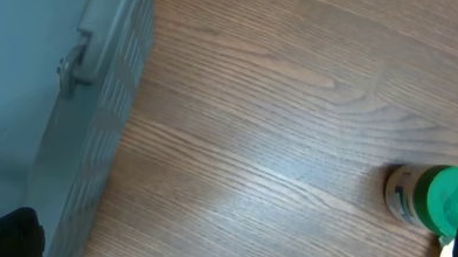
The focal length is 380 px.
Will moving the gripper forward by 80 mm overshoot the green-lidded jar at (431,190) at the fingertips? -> no
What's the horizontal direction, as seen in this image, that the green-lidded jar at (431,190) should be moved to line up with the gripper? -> left
